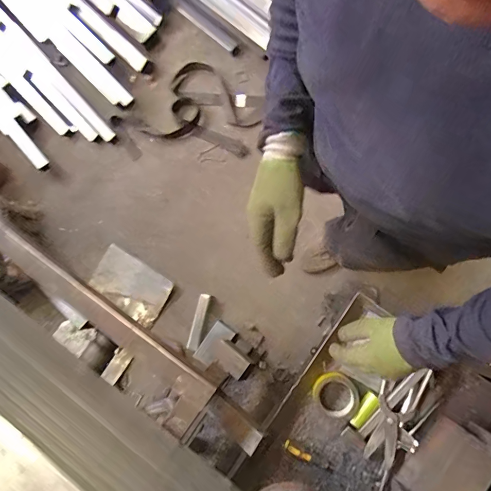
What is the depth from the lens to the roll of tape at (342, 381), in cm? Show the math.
Edge pixels: (311, 395), (359, 395)
Physical size parallel to the image plane ≈ 11.0 cm
Size in the image = 359 − 311 = 48 px
Focal length ≈ 390 px
Depth = focal length × physical size ÷ size in the image = 390 × 11.0 ÷ 48 = 89.4 cm
